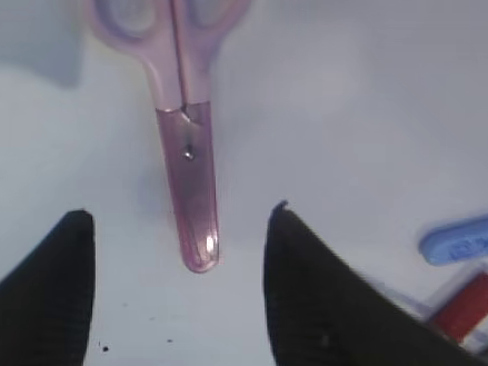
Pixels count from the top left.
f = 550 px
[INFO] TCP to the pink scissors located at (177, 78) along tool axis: 7cm
